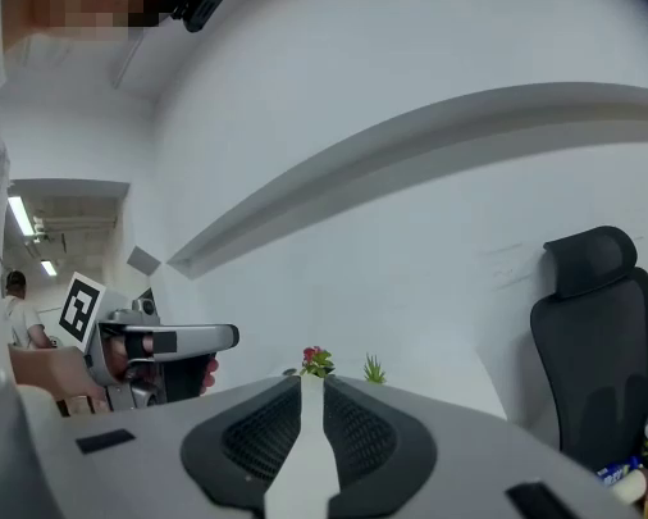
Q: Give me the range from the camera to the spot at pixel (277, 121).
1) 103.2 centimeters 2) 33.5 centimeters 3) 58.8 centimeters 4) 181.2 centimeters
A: 3
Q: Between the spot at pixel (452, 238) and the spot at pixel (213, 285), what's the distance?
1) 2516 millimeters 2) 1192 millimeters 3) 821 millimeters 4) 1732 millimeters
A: 2
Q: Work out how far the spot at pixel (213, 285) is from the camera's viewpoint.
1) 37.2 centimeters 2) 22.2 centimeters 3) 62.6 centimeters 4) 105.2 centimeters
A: 4
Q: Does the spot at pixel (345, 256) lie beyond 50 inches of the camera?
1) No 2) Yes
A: 1
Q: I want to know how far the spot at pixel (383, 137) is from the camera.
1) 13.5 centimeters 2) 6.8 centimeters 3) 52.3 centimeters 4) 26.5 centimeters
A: 3
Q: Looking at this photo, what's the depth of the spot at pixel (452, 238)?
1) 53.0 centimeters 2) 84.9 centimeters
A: 1
